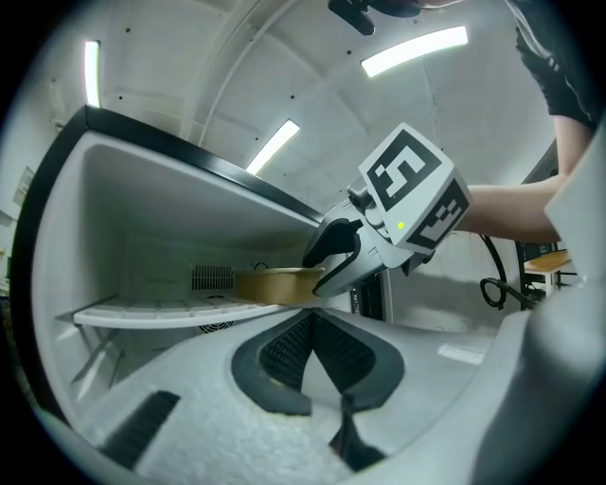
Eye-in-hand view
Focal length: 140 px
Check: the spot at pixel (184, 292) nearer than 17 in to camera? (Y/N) Y.
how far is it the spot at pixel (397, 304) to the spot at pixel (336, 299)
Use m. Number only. 0.121
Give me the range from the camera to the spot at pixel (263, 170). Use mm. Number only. 3221
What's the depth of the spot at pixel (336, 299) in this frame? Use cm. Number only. 28.4
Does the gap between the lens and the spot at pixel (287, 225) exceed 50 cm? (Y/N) N.
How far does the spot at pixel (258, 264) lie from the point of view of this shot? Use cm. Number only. 35.3
